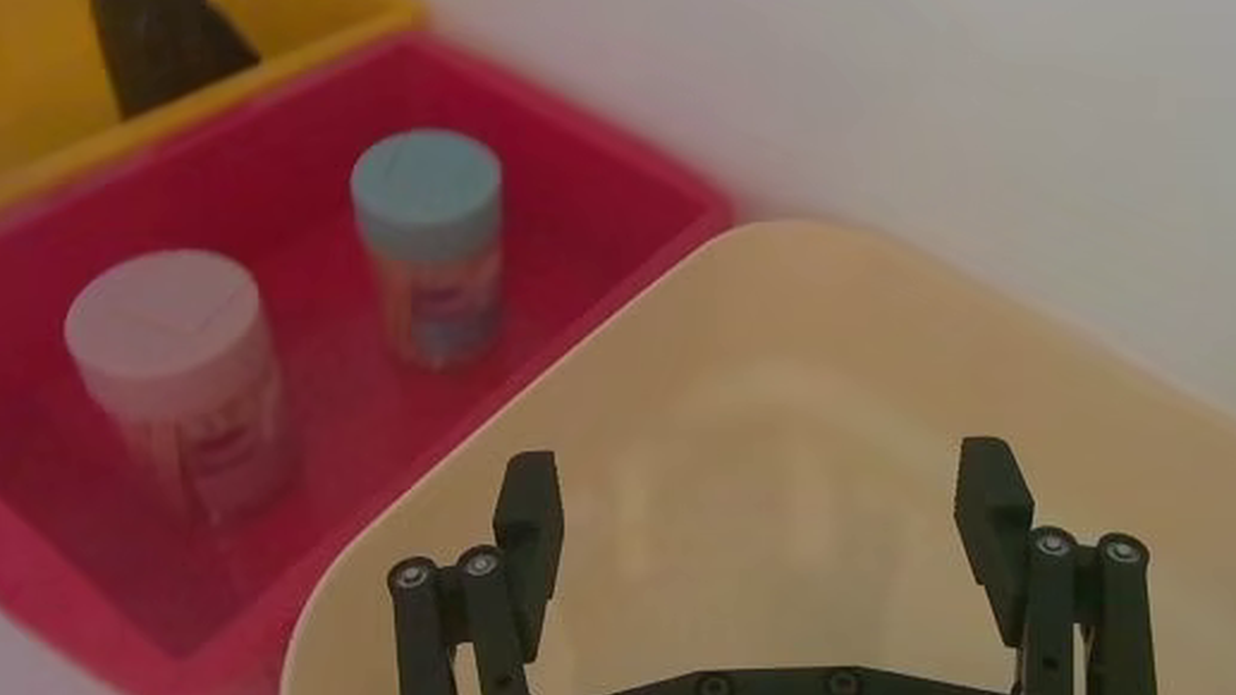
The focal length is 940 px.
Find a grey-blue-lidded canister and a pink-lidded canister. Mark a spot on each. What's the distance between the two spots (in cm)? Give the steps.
Grey-blue-lidded canister: at (421, 185), depth ≈ 31.3 cm
Pink-lidded canister: at (168, 335), depth ≈ 25.6 cm
Difference across the image ≈ 7.1 cm
Depth difference = 31.3 − 25.6 = 5.7 cm
Distance = √(difference across the image² + depth difference²) = √(7.1² + 5.7²) = 9.1 cm
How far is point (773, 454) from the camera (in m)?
0.354
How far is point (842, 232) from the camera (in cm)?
33.6
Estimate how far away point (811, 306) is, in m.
0.355
